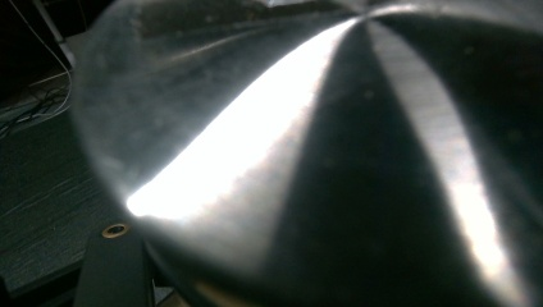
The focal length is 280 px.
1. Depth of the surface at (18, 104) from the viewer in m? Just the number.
1.76
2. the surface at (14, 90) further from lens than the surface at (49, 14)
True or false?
true
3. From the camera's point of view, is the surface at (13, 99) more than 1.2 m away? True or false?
true
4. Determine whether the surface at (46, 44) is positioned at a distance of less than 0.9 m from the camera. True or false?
false
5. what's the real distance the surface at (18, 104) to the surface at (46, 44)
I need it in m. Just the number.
0.43
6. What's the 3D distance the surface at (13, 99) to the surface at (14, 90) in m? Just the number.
0.06
